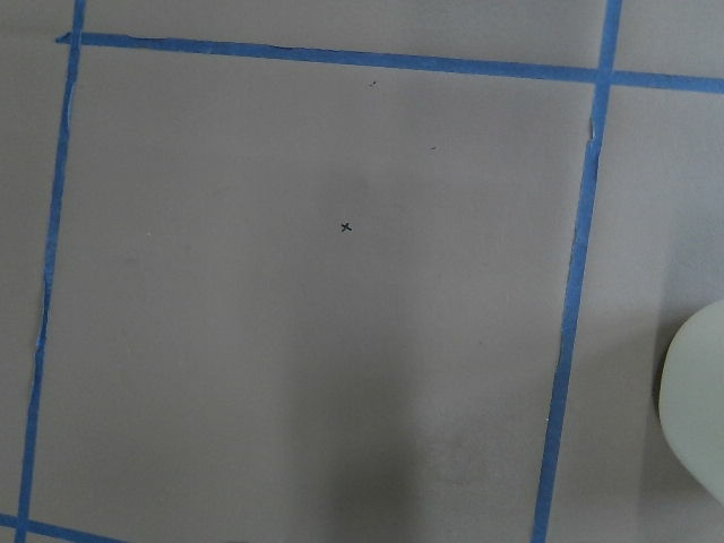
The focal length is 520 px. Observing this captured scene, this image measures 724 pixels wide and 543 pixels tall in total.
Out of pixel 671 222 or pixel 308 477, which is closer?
pixel 671 222

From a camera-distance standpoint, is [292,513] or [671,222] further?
[292,513]

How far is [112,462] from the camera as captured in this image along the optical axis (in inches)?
16.45

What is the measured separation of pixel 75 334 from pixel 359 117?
0.931 ft

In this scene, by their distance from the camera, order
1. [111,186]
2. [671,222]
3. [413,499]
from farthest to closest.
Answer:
[111,186] → [413,499] → [671,222]

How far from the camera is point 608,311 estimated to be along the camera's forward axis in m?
0.364

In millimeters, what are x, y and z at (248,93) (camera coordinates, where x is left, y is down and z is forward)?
(87, -134, 397)

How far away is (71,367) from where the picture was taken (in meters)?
0.421

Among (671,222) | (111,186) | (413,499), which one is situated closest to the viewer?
(671,222)

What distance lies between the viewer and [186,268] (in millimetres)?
407

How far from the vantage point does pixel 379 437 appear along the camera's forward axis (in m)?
0.388

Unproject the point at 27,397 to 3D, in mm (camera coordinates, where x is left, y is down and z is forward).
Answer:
(275, 105, 427)

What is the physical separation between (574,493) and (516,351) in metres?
0.108

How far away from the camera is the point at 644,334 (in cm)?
36.1

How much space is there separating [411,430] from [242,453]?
0.131 metres

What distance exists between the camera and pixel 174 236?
1.336ft

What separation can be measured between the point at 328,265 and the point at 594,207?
0.193 metres

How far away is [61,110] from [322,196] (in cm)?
22.6

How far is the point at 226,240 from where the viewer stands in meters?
0.402

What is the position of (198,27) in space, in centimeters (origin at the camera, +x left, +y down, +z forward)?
(12.7, -18.6, 40.2)

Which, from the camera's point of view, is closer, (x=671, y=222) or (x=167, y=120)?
(x=671, y=222)

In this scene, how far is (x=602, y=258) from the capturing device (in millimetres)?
364

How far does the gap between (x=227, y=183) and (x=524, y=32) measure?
0.242m
